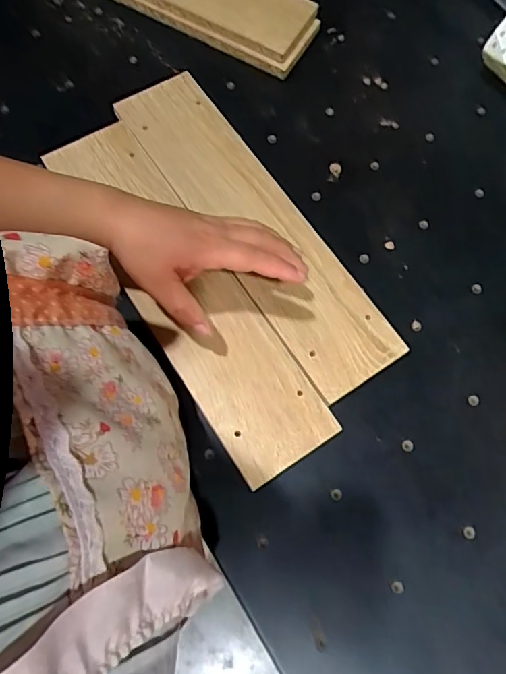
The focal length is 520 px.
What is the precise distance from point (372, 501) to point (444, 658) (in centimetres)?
12.3

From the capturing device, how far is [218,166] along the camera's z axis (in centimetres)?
52.8

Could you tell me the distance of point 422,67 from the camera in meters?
0.615

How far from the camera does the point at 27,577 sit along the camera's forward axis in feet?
0.725

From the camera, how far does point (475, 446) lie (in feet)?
1.476

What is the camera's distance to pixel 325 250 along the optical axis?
49.7 centimetres

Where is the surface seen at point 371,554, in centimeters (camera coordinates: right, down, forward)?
(9.5, 17.5, 41.5)

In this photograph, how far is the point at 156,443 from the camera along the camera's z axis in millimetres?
312

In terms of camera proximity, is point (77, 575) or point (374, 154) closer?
point (77, 575)

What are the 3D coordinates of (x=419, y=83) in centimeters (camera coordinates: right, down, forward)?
(19.5, -29.8, 60.5)

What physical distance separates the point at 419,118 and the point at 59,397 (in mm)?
506

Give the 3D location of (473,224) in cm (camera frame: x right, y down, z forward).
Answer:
(22.8, -11.6, 53.3)

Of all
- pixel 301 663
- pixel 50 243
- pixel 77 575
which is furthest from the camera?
pixel 301 663

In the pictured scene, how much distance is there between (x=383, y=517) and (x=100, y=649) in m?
0.259

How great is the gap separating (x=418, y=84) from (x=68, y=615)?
62.8 centimetres

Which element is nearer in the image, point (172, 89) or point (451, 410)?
point (451, 410)

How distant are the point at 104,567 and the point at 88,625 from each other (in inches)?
1.06

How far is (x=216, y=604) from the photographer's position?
1.183 metres

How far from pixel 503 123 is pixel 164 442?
0.521 metres

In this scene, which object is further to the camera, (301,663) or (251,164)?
(251,164)

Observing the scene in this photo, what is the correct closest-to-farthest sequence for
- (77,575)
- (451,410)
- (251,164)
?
(77,575)
(451,410)
(251,164)

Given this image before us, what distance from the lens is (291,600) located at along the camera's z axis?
408 mm

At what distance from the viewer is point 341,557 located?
415 mm
